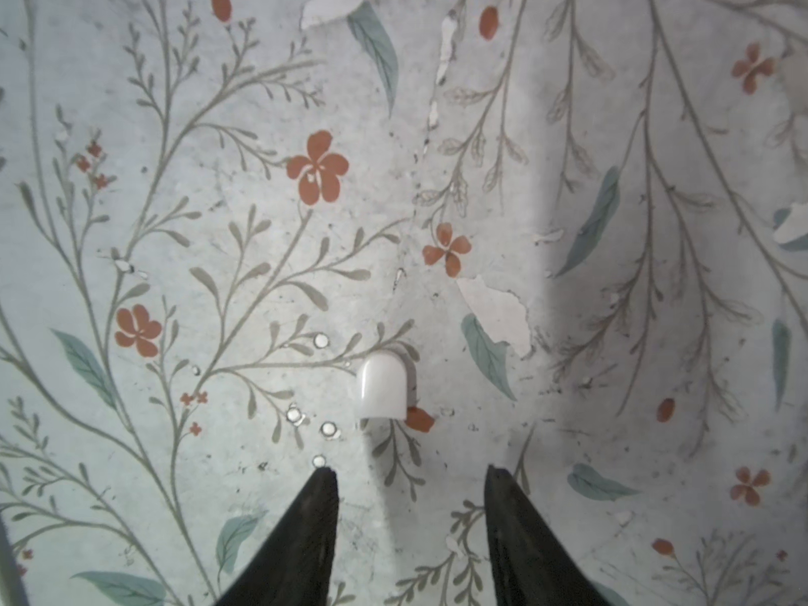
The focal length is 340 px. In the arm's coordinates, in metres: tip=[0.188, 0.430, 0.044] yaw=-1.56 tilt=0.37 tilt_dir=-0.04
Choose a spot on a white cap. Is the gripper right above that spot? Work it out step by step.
White cap: pixel (385, 388)
Going straight down, the gripper lands at: (411, 447)
Offset right in the picture ≈ -0.009 m
Offset up in the picture ≈ 0.021 m
Picture right, in the arm's axes = (cos(yaw), sin(yaw)) = (cos(-1.56), sin(-1.56)) = (0.011, -1.000)
Picture up, in the arm's axes = (-sin(yaw), cos(yaw)) = (1.000, 0.011)
Move = offset right × picture right + offset up × picture up = -0.009 × (0.011, -1.000) + 0.021 × (1.000, 0.011) = (0.021, 0.009) m
Target = tip + move = (0.188, 0.430) + (0.021, 0.009) = (0.209, 0.439) m
Distance to move = √(0.021² + 0.009²) = 0.023 m
Lined up (within 0.02 m)? 0.023 ≥ 0.02, so no
